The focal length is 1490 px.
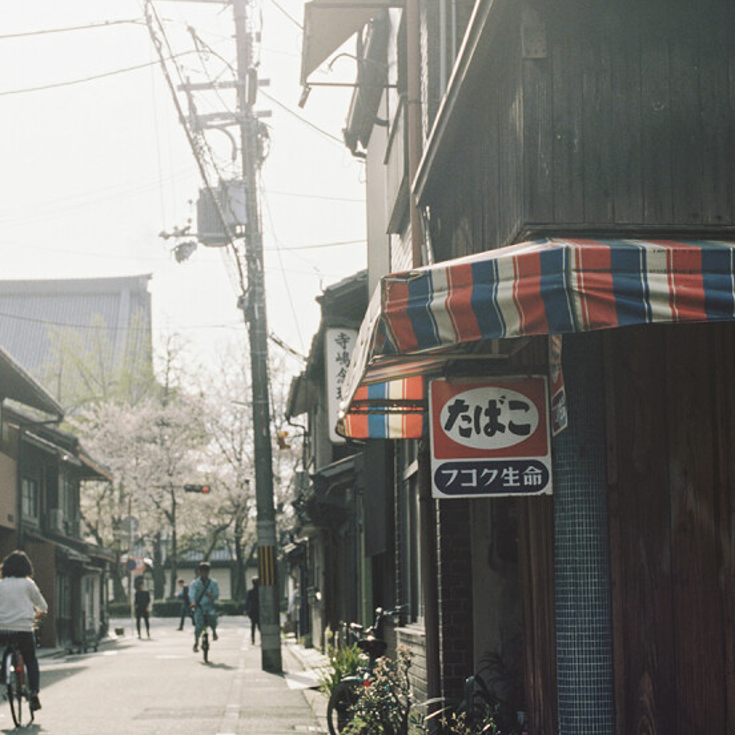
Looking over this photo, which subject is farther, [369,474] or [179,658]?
[179,658]

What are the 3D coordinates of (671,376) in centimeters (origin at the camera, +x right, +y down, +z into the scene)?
(150, 4, 736)

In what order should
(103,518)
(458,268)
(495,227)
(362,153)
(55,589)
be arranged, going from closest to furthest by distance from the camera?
1. (458,268)
2. (495,227)
3. (362,153)
4. (55,589)
5. (103,518)

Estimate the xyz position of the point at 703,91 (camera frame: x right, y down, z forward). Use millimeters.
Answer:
(1685, -1384, 7480)

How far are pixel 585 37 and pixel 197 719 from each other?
36.6ft

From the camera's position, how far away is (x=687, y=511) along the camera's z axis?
7225 mm

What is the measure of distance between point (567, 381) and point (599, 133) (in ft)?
4.09

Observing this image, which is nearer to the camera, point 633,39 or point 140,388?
point 633,39

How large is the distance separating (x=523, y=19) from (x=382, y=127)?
11.3m

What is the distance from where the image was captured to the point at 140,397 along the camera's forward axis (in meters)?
64.4

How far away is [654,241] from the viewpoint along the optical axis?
7165 mm

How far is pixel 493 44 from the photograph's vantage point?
7938 mm

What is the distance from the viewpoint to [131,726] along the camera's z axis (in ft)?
51.6

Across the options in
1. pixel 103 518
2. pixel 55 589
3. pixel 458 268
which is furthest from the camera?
pixel 103 518

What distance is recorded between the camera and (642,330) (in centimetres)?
738

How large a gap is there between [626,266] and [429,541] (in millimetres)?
5204

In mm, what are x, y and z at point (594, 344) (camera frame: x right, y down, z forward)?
(1118, -114, 7331)

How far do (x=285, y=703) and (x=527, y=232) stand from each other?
43.5 feet

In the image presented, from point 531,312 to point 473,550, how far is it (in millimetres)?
5514

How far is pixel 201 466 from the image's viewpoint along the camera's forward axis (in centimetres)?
6468

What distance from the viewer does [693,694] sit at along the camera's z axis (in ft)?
23.4

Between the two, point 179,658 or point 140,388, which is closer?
point 179,658

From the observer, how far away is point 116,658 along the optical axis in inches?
1319
